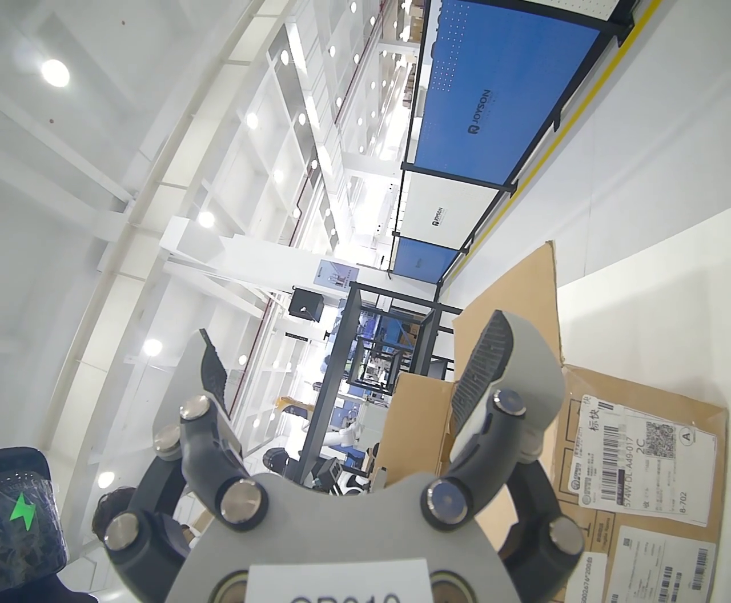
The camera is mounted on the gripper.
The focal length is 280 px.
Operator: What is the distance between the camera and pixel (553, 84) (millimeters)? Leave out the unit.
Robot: 1841
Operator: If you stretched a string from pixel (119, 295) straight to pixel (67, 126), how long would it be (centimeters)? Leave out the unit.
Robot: 190.5
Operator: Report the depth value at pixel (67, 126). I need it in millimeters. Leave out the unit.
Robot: 2645
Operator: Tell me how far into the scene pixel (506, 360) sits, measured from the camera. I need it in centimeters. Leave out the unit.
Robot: 7.9
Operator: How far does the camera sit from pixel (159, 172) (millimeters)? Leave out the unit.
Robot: 3339
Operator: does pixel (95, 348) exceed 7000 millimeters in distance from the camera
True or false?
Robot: False
